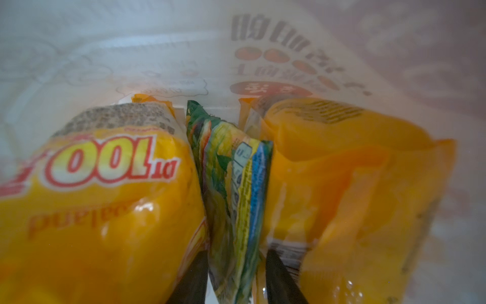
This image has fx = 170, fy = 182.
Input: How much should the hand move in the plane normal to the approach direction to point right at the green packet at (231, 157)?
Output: It's 0.1 centimetres left and 5.0 centimetres up in the gripper's frame.
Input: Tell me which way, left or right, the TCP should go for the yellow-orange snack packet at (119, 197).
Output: Left, no doubt.
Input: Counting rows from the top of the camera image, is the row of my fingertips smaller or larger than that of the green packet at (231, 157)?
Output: The row number is larger for the fingertips.
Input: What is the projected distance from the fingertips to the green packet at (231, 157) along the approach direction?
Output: The green packet at (231, 157) is 1.8 centimetres ahead.
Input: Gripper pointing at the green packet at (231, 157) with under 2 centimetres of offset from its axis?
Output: no
